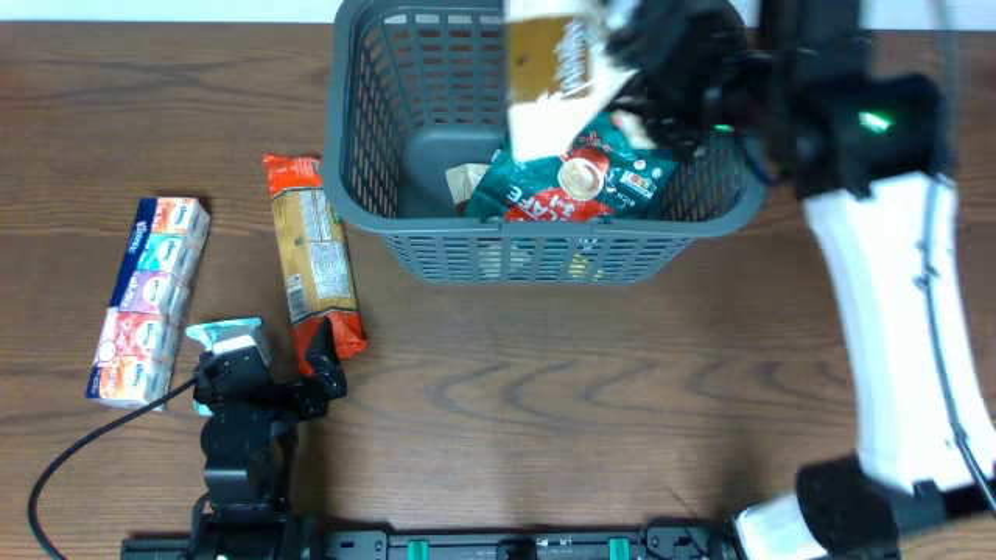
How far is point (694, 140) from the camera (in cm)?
57.0
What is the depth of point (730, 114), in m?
0.517
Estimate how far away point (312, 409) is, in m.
0.735
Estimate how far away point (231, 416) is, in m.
0.607
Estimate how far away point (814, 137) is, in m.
0.408
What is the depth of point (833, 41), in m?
0.435
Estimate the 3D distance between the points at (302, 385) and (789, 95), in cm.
50.4
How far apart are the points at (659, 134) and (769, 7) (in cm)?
12.4
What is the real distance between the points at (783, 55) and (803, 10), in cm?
4.0
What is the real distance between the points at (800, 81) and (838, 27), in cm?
3.7
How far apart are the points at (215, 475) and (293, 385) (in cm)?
13.9
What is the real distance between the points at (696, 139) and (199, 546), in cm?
53.5
